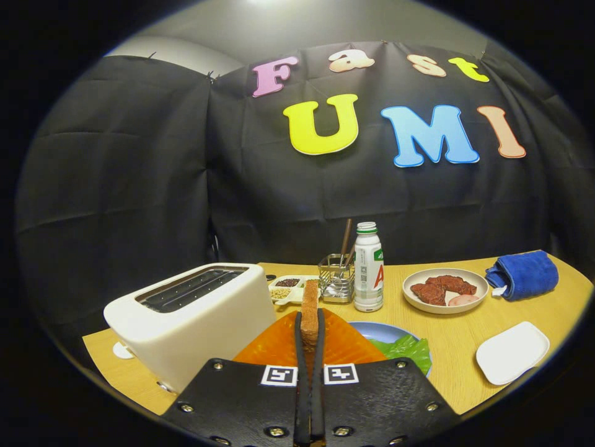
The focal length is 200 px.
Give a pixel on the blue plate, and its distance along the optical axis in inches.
381,331, 10.5 inches

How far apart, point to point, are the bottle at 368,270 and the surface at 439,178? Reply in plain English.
Measured in 3D, the distance from the bottle at 368,270 to the surface at 439,178 is 20.1 inches.

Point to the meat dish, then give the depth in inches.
439,292, 13.1 inches

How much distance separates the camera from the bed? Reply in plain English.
I can't see the bed here.

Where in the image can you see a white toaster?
194,316

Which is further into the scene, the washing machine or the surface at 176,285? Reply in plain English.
I can't answer that: there isn't a washing machine in the photo.

